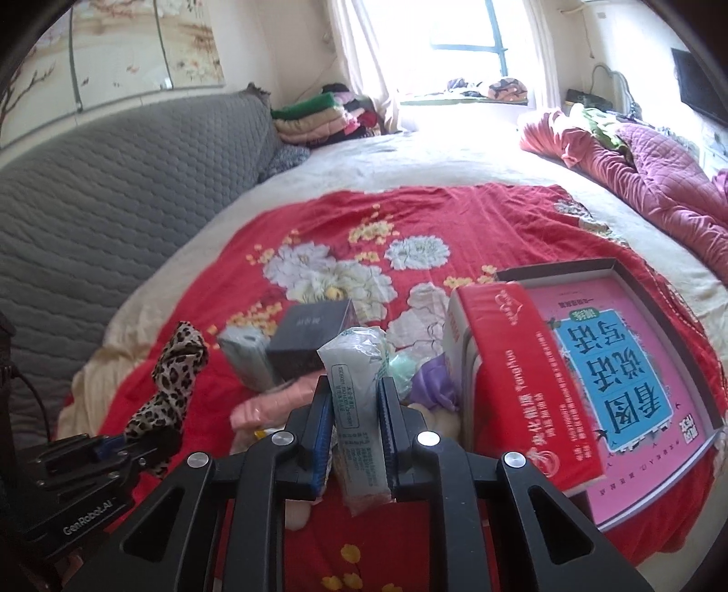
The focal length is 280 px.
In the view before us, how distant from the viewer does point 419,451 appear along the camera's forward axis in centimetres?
7.0

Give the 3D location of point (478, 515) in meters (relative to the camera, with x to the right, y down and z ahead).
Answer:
(0.026, 0.044, 0.045)

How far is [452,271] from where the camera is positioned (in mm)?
375

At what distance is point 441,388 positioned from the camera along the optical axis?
0.183 m

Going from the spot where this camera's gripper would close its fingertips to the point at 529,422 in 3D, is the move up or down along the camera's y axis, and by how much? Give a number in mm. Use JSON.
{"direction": "down", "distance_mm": 26}

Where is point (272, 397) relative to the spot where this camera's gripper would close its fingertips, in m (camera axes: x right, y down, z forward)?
(-0.069, 0.030, 0.077)

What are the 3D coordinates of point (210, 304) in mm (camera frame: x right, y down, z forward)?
(-250, -13, 430)

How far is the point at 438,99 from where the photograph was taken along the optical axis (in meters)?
2.114

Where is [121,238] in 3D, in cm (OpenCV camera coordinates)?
(-63.1, -19.6, 53.0)

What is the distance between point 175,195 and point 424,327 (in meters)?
0.906

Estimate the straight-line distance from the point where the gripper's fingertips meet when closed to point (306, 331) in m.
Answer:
0.143

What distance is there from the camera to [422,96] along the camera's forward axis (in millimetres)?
2212

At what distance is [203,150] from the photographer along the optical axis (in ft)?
2.856

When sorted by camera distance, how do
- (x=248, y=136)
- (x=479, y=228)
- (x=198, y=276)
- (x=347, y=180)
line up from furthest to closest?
(x=248, y=136) → (x=347, y=180) → (x=198, y=276) → (x=479, y=228)

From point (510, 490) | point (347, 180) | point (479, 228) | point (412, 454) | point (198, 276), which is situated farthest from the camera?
point (347, 180)

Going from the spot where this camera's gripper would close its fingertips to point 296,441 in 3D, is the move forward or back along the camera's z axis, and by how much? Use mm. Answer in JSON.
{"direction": "back", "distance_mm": 56}

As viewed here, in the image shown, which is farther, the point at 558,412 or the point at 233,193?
the point at 233,193

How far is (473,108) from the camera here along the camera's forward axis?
2082 mm

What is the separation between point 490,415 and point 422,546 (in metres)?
0.117

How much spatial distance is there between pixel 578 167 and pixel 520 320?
3.015 feet

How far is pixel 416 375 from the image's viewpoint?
0.193 m

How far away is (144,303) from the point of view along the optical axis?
49.9 centimetres

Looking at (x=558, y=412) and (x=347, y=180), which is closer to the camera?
(x=558, y=412)

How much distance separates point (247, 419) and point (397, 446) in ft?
0.517

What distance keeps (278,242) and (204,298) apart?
0.196 meters

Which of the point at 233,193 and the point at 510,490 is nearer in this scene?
the point at 510,490

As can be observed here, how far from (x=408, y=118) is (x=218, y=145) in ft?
6.775
